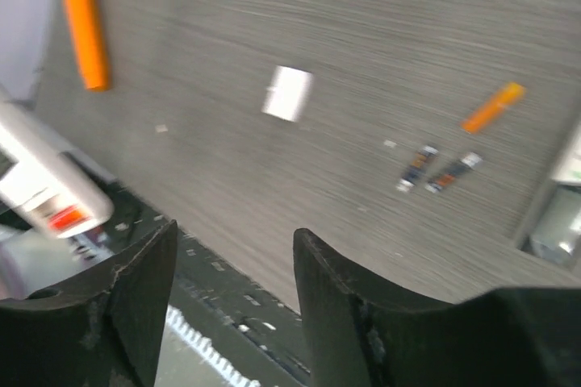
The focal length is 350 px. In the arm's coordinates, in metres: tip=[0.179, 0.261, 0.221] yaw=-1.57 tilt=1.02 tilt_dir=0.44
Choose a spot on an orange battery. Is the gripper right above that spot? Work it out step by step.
Orange battery: pixel (513, 92)
Where the gripper would land: (366, 213)
Offset right in the picture ≈ 0.106 m
Offset up in the picture ≈ 0.093 m
Picture right, in the arm's axes = (cos(yaw), sin(yaw)) = (cos(-1.57), sin(-1.57)) = (0.001, -1.000)
Picture up, in the arm's axes = (-sin(yaw), cos(yaw)) = (1.000, 0.001)
Move = offset right × picture right + offset up × picture up = 0.106 × (0.001, -1.000) + 0.093 × (1.000, 0.001) = (0.093, -0.106) m
Goal = tip + move = (0.179, 0.261) + (0.093, -0.106) = (0.272, 0.155) m
Distance to move = √(0.093² + (-0.106)²) = 0.141 m
Lined up (within 0.02 m)? 0.141 ≥ 0.02, so no
